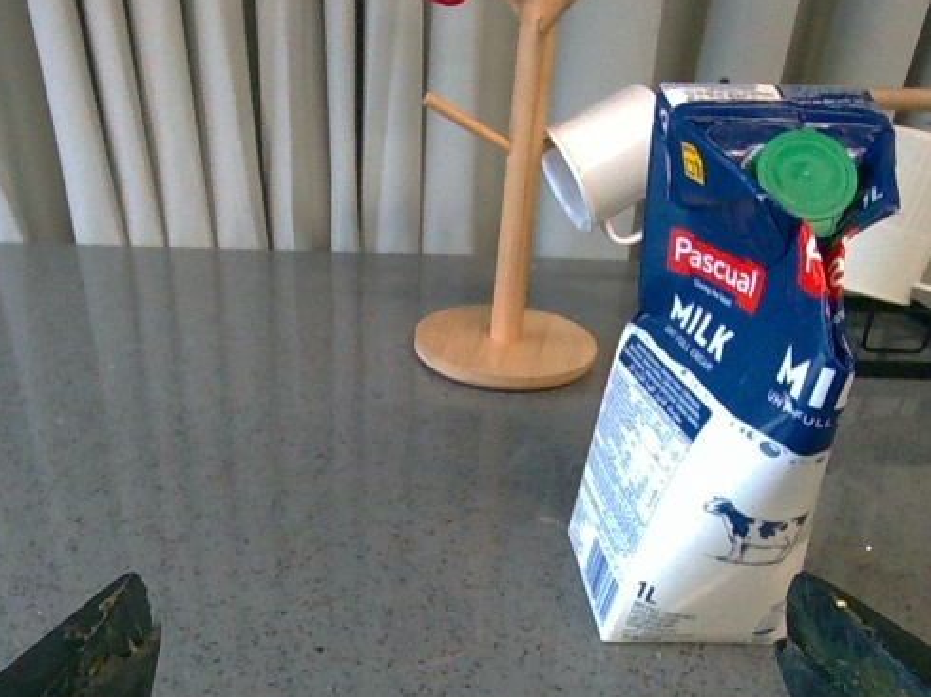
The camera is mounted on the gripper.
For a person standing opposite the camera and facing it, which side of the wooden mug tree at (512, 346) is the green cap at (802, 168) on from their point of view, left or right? left
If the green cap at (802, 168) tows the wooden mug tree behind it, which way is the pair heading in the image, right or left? right
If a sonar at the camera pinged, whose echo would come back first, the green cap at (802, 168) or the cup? the green cap
